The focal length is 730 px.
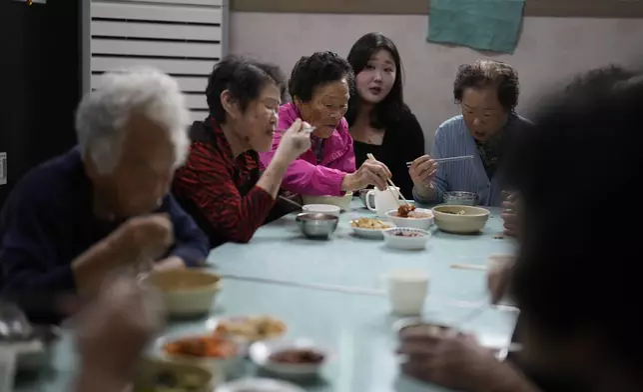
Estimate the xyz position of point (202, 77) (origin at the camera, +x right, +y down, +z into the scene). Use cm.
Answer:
(-70, -69, 423)

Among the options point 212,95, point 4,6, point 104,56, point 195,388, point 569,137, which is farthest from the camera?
point 104,56

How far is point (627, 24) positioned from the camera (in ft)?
12.9

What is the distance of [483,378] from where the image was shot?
4.05 feet

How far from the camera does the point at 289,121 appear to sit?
10.6 ft

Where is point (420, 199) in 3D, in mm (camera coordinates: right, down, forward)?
(464, 16, 3387)

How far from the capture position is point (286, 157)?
2.51m

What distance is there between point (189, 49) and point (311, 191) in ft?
5.17

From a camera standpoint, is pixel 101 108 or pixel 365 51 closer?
pixel 101 108

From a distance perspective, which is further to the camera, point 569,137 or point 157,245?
point 157,245

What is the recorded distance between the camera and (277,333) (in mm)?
1474

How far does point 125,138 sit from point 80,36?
2761 millimetres

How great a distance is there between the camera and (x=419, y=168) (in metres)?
3.22

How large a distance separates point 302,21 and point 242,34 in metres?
0.39

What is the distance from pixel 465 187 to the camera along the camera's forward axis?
3.48 metres

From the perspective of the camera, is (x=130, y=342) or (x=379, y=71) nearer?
(x=130, y=342)

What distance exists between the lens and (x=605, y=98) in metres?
0.72

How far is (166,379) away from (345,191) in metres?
1.94

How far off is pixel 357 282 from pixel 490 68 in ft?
5.90

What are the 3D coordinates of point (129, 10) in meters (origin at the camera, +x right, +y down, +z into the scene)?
(-1.09, -1.05, 4.11)

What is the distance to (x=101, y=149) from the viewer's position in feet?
5.33

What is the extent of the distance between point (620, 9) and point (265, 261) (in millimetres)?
2776

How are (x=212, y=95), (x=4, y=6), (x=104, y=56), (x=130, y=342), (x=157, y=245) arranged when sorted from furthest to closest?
(x=104, y=56)
(x=4, y=6)
(x=212, y=95)
(x=157, y=245)
(x=130, y=342)
